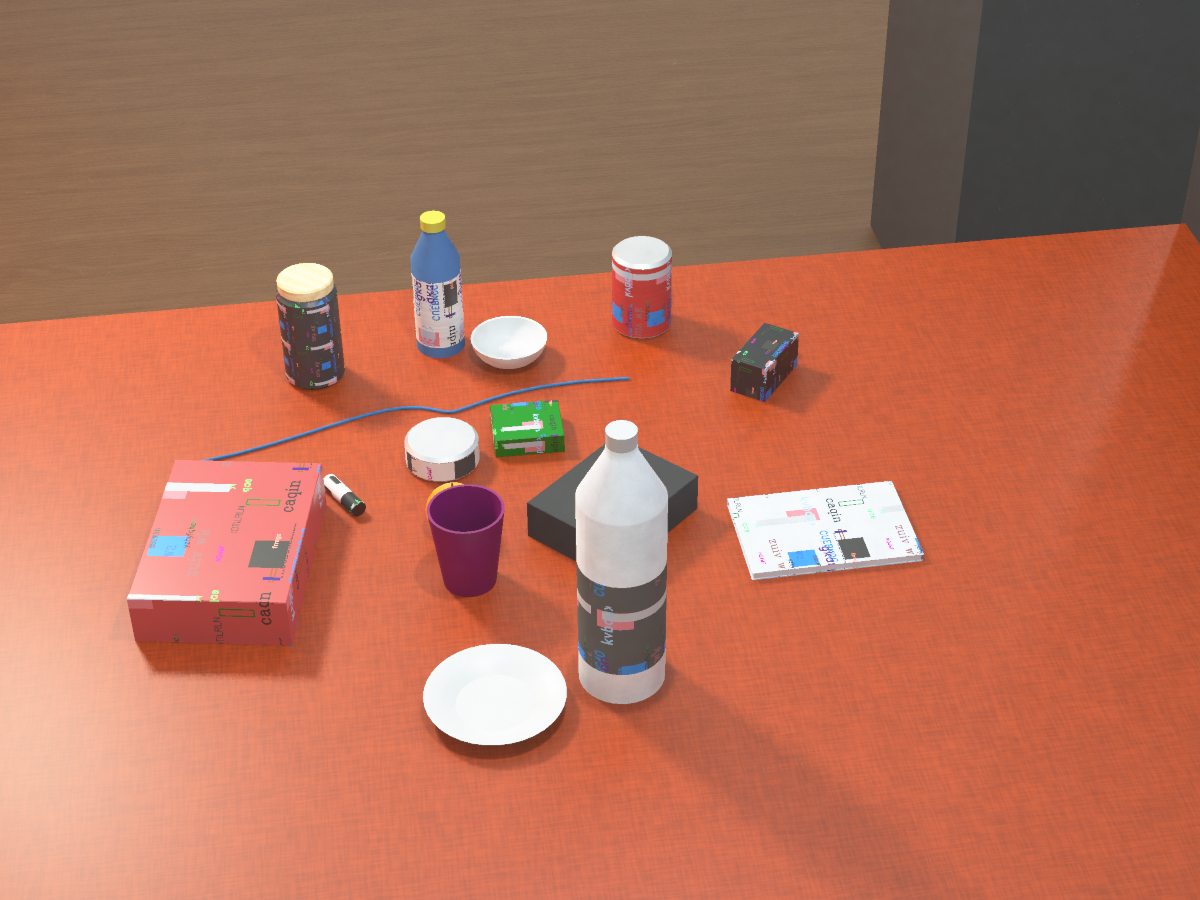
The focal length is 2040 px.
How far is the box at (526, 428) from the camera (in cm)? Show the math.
Physical span ≈ 8.1 cm
Edges: (492, 431), (562, 425)
Span in pixels = √((562 − 492)² + (431 − 425)²) = 70 px
Depth = focal length × physical span / span in pixels = 2040 × 8.1 / 70 = 236.1 cm
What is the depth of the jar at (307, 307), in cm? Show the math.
Physical span ≈ 15.4 cm
Edges: (303, 263), (317, 389)
Span in pixels = √((317 − 303)² + (389 − 263)²) = 127 px
Depth = focal length × physical span / span in pixels = 2040 × 15.4 / 127 = 247.4 cm
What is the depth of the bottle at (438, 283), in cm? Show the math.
Physical span ≈ 5.9 cm
Edges: (412, 286), (461, 282)
Span in pixels = √((461 − 412)² + (286 − 282)²) = 49 px
Depth = focal length × physical span / span in pixels = 2040 × 5.9 / 49 = 245.6 cm
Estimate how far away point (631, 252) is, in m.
2.501
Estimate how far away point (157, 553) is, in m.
2.135
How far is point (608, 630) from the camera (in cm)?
198.0
